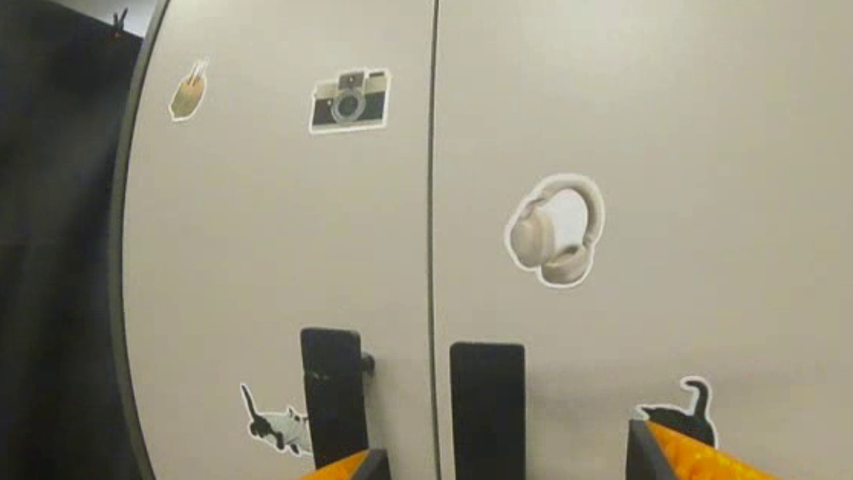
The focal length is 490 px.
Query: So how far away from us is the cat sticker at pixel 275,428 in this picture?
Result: The cat sticker at pixel 275,428 sits about 23.9 centimeters away.
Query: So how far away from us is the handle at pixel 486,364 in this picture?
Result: The handle at pixel 486,364 sits about 20.3 centimeters away.
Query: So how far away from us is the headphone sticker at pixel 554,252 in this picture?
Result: The headphone sticker at pixel 554,252 sits about 20.9 centimeters away.
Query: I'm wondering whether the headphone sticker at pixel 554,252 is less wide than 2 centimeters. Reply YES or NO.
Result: NO
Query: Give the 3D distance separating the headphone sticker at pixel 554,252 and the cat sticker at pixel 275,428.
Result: Looks like 19.3 centimeters.
